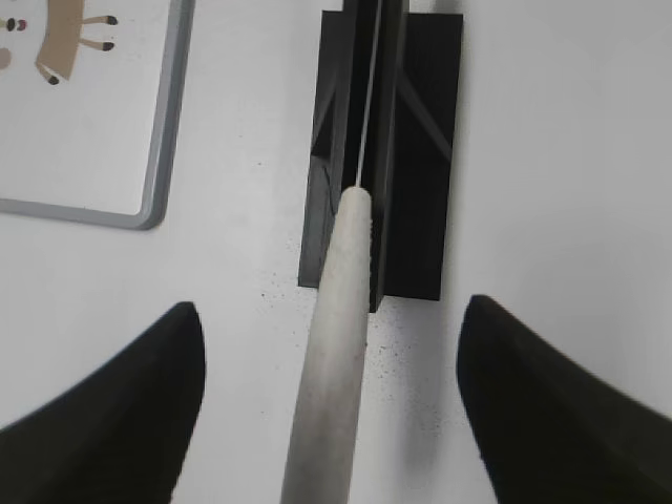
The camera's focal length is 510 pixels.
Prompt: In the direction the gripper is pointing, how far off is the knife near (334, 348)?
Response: Close to 1.6 centimetres.

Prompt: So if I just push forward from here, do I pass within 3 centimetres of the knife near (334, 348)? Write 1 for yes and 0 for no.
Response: 1

